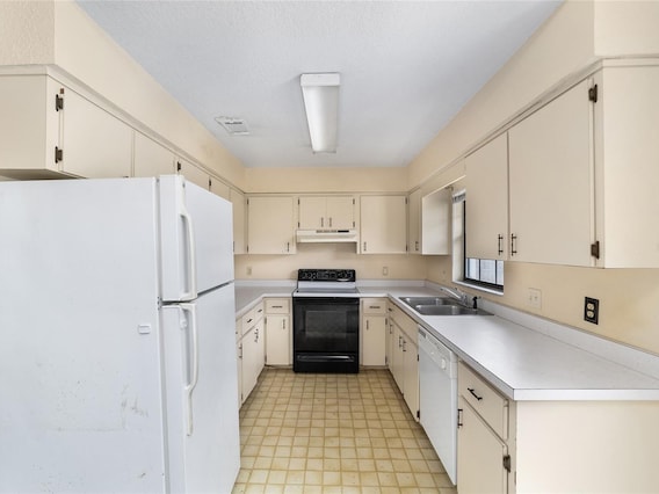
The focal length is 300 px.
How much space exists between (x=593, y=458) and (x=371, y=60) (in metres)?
2.06

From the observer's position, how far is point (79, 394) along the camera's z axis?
46.0 inches

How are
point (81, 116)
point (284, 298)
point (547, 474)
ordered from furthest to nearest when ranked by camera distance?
point (284, 298) → point (81, 116) → point (547, 474)

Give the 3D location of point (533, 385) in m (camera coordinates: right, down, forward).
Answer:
(0.77, 0.53, 1.13)

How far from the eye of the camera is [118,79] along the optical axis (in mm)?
1519

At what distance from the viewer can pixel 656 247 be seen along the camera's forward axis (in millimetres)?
1124

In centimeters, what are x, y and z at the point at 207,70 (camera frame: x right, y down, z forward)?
(-72, -104, 173)

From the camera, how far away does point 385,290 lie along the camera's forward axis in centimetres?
389

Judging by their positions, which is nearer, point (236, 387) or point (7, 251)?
point (7, 251)

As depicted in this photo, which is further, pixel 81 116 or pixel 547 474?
pixel 81 116

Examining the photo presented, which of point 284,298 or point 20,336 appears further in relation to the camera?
point 284,298

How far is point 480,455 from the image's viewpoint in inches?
54.8

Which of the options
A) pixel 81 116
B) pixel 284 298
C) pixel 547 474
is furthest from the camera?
pixel 284 298

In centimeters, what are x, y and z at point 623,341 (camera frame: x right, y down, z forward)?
(129, 41, 131)

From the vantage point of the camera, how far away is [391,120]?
96.1 inches

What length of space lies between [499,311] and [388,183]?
2.19 meters

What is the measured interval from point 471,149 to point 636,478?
188cm

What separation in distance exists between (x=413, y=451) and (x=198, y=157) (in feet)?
9.35

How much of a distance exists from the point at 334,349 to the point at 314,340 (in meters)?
0.26

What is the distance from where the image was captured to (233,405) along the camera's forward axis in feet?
5.86

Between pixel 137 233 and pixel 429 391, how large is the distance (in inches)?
77.6

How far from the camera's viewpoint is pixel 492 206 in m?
1.80

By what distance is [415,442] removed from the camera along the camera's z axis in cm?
227
